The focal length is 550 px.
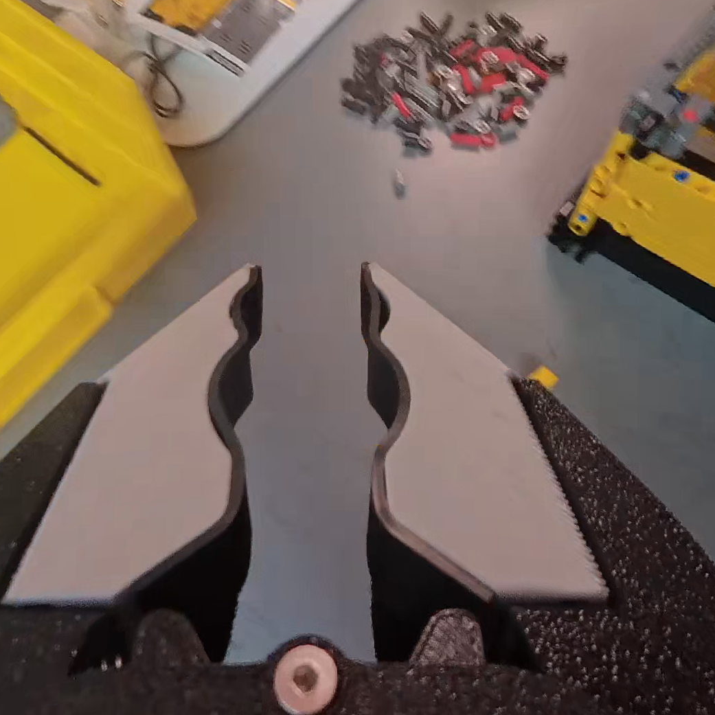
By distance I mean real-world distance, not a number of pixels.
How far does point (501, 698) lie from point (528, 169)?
28.8cm

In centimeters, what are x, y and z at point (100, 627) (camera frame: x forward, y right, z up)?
(6.0, -2.8, -2.9)

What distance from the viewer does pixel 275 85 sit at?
33.0cm

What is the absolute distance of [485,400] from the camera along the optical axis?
0.310 ft

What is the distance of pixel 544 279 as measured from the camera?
0.903ft

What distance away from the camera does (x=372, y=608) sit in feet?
0.759

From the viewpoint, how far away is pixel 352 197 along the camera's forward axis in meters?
0.299

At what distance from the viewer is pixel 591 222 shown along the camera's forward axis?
25.4 cm

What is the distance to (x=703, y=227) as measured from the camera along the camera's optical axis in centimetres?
21.4

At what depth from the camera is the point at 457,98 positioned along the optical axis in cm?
31.1

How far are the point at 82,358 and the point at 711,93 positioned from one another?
1.032 ft

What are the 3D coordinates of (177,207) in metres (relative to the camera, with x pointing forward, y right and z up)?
(0.253, -0.085, 0.072)

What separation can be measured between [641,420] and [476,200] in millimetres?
133

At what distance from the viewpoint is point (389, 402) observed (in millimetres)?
105

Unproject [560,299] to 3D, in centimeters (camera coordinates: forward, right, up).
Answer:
(27.1, 9.6, 2.9)
